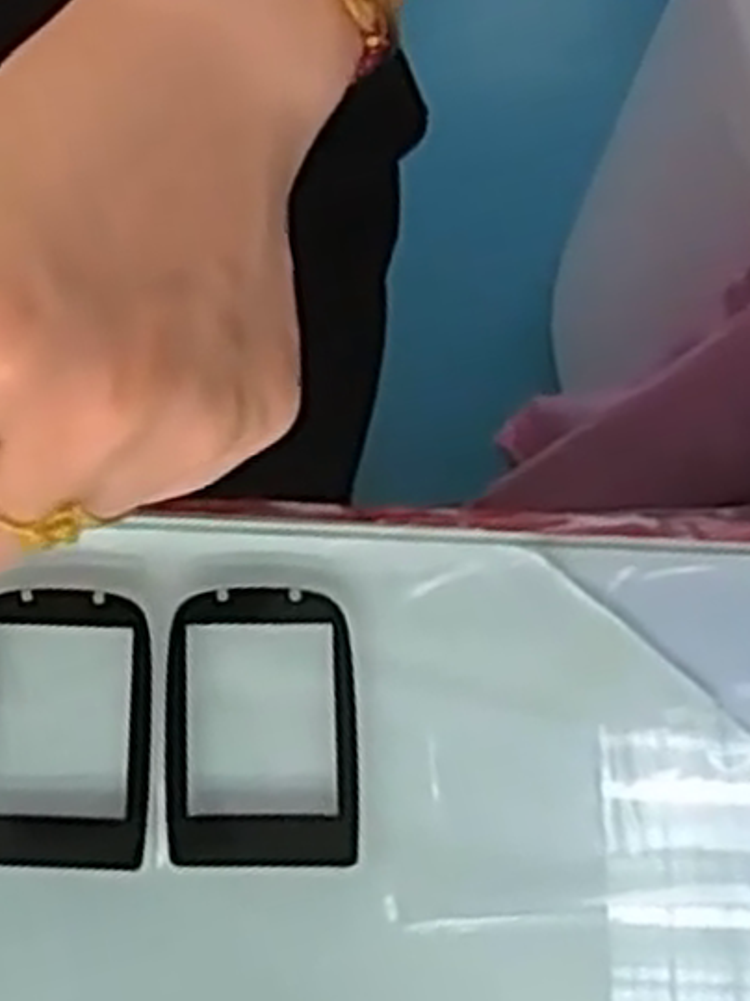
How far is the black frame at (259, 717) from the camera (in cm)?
28.0
